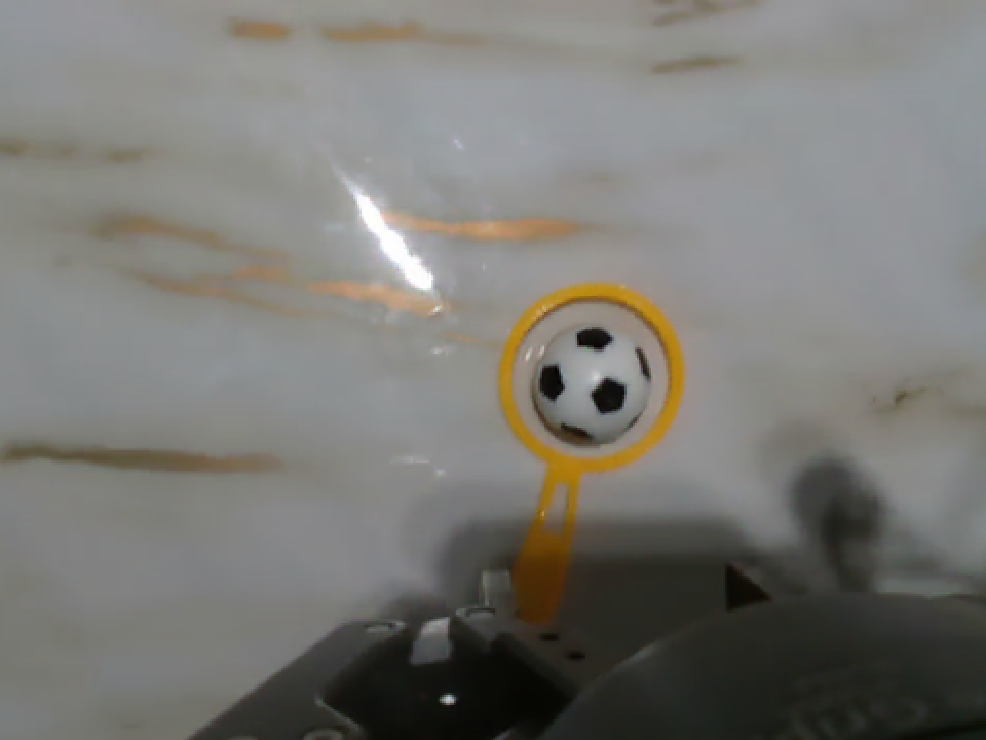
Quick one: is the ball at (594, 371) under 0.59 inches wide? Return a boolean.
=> False
